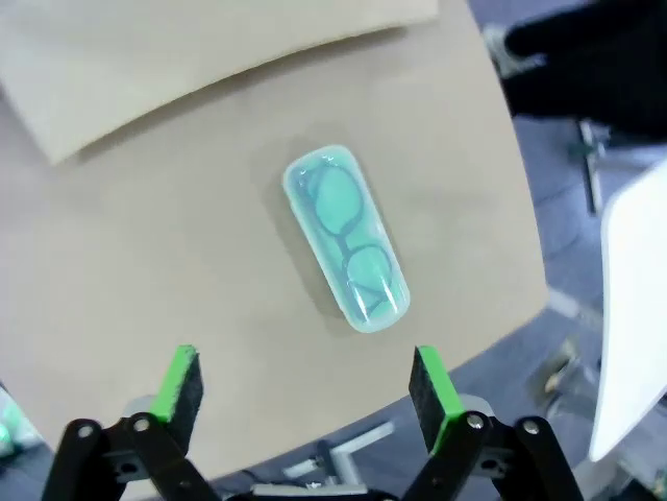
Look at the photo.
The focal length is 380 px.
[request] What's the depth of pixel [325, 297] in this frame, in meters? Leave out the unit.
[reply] 0.334
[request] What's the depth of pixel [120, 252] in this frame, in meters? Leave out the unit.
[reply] 0.278
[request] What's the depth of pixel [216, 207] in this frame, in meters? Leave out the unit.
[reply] 0.291
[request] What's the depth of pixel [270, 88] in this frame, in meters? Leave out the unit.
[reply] 0.281
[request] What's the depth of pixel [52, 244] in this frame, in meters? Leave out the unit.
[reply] 0.259
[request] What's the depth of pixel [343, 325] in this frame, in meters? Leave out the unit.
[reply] 0.345
